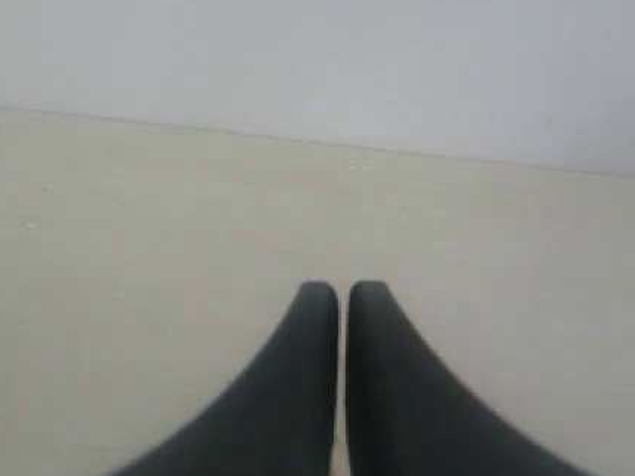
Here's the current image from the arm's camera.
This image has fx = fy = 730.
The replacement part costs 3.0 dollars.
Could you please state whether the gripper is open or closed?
The gripper is closed or very nearly closed.

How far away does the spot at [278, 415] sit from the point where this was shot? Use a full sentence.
The estimated depth of the spot at [278, 415] from the camera is 7.9 cm.

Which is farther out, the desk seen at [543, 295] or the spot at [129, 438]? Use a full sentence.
Given the desk seen at [543, 295] and the spot at [129, 438], the farther one from the lens is the desk seen at [543, 295].

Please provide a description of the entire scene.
Two dark gripper fingers extend from the bottom of the view over a plain beige surface. A few tiny specks are scattered on the surface, and a pale, whitish area lies beyond its far edge. No distinct objects are visible on the surface.

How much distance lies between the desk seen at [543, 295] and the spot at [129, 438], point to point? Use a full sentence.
The real-world distance between the desk seen at [543, 295] and the spot at [129, 438] is approximately 28.4 cm.

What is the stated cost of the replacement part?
The stated cost is 3.0 dollars.

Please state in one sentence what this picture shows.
The picture shows a pair of dark gripper fingers above a nearly bare beige surface with a pale background.

